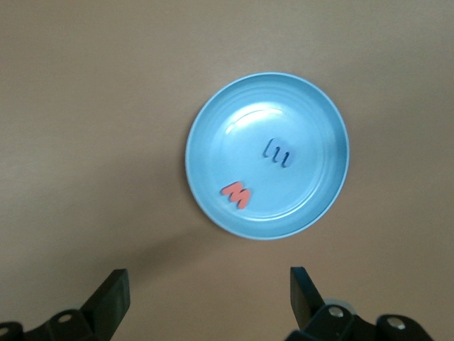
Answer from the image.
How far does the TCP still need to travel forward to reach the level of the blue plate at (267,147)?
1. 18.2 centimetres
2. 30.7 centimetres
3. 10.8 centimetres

1.

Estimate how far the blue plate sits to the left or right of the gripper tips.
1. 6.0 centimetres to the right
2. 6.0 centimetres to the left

1.

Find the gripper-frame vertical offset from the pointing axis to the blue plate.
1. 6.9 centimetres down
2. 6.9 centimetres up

2.

